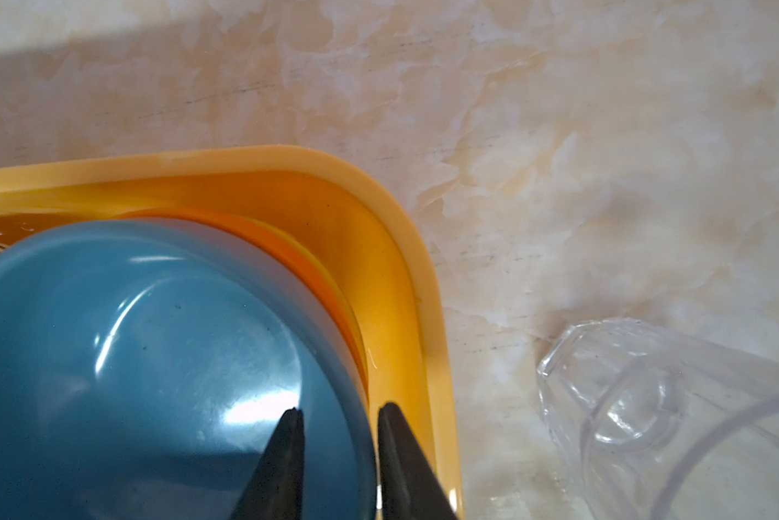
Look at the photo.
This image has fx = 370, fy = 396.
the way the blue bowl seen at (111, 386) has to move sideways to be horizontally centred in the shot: right.
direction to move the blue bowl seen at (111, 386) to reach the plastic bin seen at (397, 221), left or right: right
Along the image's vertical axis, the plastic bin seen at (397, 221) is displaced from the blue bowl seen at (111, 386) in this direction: up.
